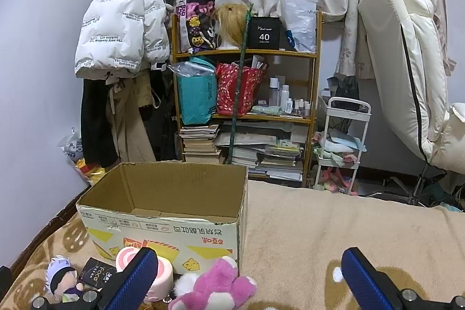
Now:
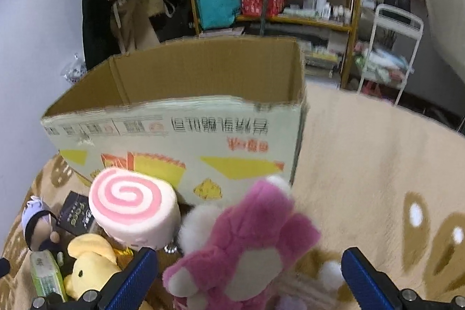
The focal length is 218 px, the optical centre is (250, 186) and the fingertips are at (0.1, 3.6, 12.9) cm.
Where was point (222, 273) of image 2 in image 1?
[200, 304]
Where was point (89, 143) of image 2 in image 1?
[117, 230]
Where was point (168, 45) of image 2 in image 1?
[162, 162]
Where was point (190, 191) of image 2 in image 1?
[180, 265]
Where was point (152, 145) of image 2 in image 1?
[160, 237]
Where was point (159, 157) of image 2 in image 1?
[164, 244]
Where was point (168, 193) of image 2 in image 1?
[168, 265]
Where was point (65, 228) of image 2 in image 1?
[87, 282]
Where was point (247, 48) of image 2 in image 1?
[215, 171]
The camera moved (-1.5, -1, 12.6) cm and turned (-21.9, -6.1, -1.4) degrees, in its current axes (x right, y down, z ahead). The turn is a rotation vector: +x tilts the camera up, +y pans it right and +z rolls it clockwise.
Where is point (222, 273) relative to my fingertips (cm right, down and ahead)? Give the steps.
Same point in image 1: (200, 304)
Lens distortion: too large to triangulate
Depth ≈ 11.6 cm
Right of the camera ≈ -1.6 cm
Down from the camera ≈ 4.9 cm
Offset = (right, down, depth) − fingertips = (-1.6, 4.9, 11.6) − (0.1, 3.6, 12.9) = (-1.7, 1.3, -1.3) cm
Would closing now pinch that exact spot? yes
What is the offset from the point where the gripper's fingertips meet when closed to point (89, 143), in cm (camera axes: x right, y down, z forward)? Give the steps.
Same point in image 1: (117, 230)
Lens distortion: too large to triangulate
Depth ≈ 14.7 cm
Right of the camera ≈ -13.8 cm
Down from the camera ≈ -3.7 cm
Offset = (right, down, depth) − fingertips = (-13.8, -3.7, 14.7) − (0.1, 3.6, 12.9) = (-13.9, -7.3, 1.8) cm
Would closing now pinch that exact spot? no
